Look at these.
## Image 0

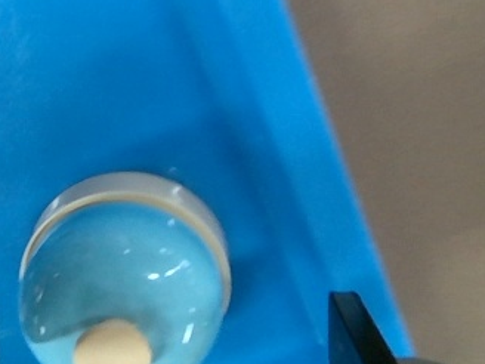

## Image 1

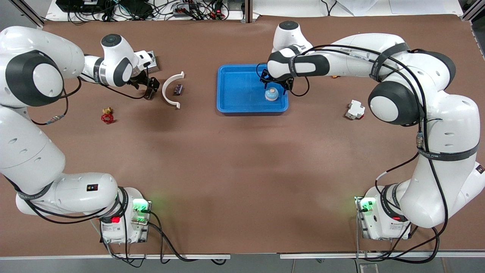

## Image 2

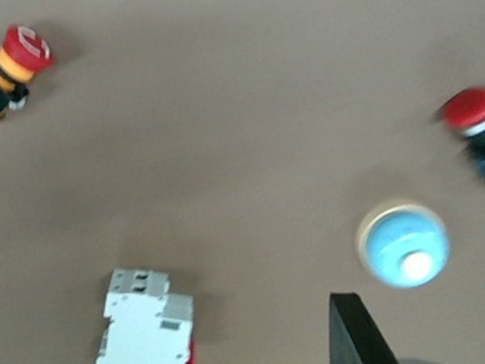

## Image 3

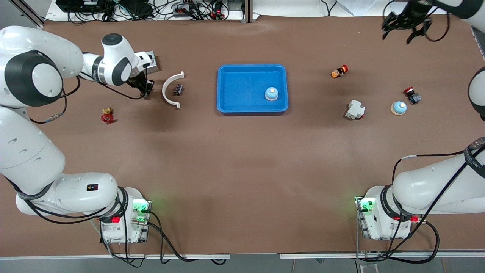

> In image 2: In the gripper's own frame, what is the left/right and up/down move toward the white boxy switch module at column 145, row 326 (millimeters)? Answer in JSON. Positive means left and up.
{"left_mm": 26, "up_mm": -141}
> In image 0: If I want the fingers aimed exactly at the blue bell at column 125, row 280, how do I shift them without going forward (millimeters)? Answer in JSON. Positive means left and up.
{"left_mm": 8, "up_mm": 16}
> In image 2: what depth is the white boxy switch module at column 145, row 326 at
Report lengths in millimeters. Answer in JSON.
{"result_mm": 426}
